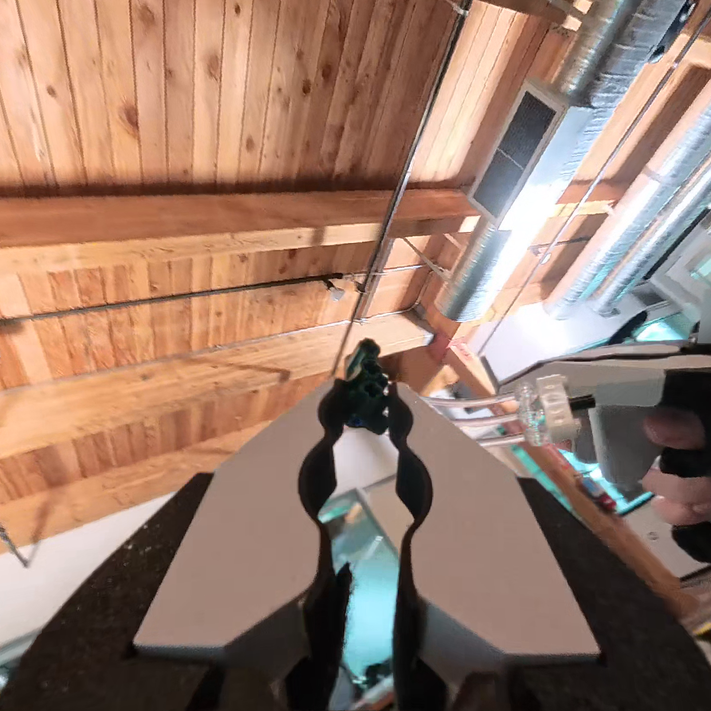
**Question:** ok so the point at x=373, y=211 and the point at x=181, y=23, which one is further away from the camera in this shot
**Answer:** The point at x=373, y=211

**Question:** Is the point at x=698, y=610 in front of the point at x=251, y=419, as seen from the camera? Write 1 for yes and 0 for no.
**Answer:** 1

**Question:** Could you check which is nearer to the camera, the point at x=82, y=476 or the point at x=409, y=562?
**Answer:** The point at x=409, y=562

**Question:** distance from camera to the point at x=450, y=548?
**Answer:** Approx. 0.07 metres

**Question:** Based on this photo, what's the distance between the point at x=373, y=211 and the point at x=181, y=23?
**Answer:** Approx. 1.39 metres

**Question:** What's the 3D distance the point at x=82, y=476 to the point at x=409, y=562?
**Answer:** Approx. 4.50 metres

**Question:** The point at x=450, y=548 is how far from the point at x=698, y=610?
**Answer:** Approx. 4.28 metres

